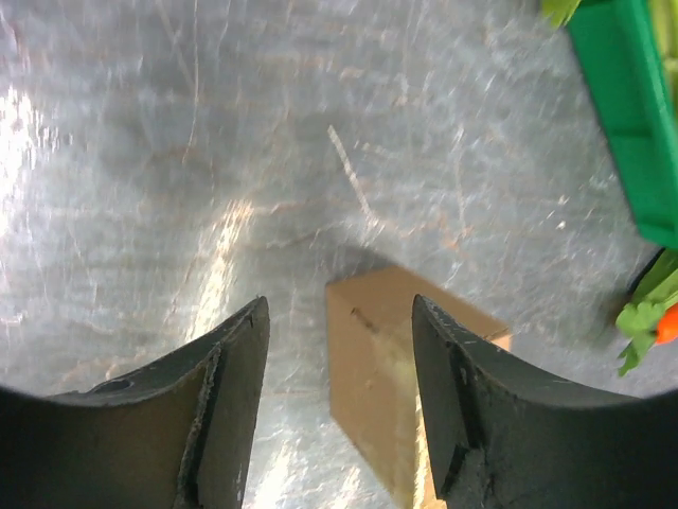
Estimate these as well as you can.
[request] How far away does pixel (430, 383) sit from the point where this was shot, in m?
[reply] roughly 0.117 meters
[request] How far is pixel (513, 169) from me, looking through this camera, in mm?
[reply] roughly 328 millimeters
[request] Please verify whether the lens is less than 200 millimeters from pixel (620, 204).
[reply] no
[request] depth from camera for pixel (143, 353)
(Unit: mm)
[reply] roughly 230 millimeters
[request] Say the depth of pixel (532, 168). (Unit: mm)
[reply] roughly 338 millimeters
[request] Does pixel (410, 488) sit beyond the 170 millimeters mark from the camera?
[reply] yes
